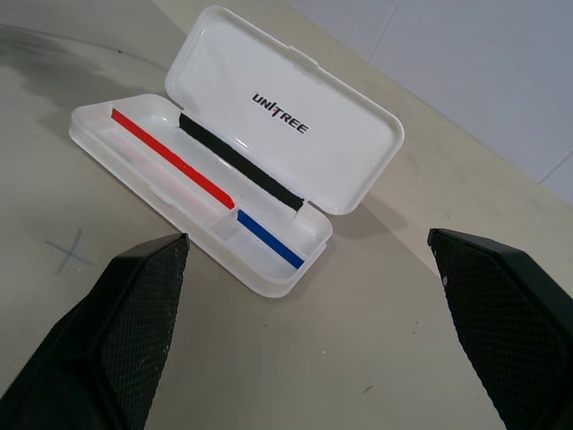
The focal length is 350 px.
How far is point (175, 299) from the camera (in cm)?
9.2
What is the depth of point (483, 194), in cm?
44.5
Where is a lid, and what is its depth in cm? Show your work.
Position in the image: (323, 139)
Opposite edges: (184, 44), (377, 177)
Span in the image = √((377 − 184)² + (177 − 44)²) = 234 px
True span ≈ 18.3 cm
Distance = focal length × true span ÷ span in the image = 350 × 18.3 ÷ 234 = 27.4 cm
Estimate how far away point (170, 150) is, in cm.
28.2
